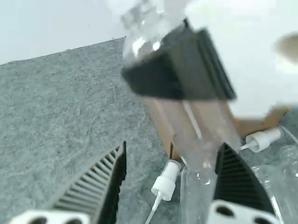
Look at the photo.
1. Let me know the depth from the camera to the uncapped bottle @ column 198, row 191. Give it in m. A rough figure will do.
about 0.22 metres
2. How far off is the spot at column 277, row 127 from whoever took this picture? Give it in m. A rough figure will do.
about 0.25 metres
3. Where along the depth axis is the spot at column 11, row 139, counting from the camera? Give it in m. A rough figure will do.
about 0.28 metres
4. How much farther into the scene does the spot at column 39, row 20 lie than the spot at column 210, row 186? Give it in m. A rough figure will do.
about 0.15 metres
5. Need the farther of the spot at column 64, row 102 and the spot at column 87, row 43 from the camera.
the spot at column 87, row 43
